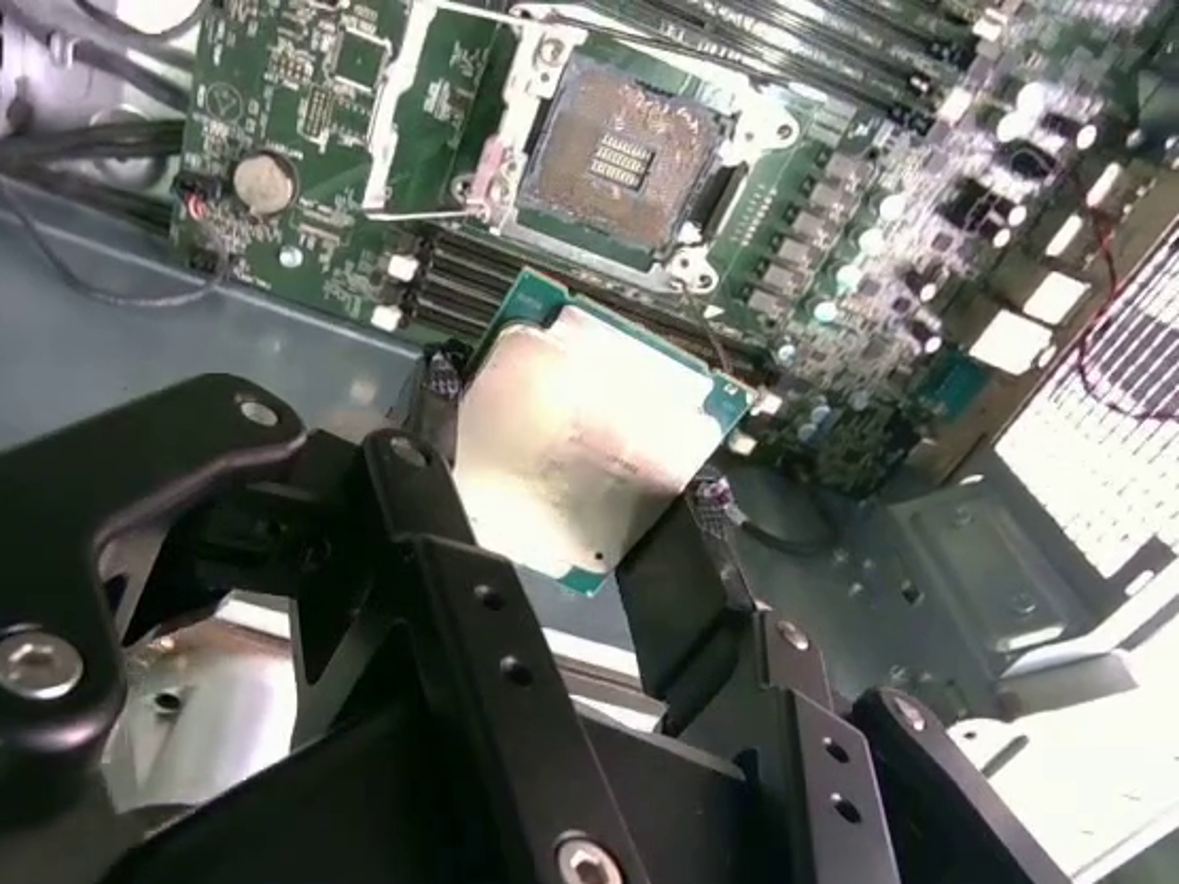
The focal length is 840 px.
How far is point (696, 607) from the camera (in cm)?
13.8
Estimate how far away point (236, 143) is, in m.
0.288
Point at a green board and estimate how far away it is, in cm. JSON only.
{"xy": [300, 96], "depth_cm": 27.8}
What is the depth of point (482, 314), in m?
0.318
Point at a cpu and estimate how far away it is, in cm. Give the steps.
Location: (596, 414)
Edges: (466, 385), (672, 495)
Apparent span = √((672 − 466)² + (495 − 385)²) = 234 px
Physical span ≈ 4.3 cm
Distance = focal length × physical span ÷ apparent span = 840 × 4.3 ÷ 234 = 15.4 cm
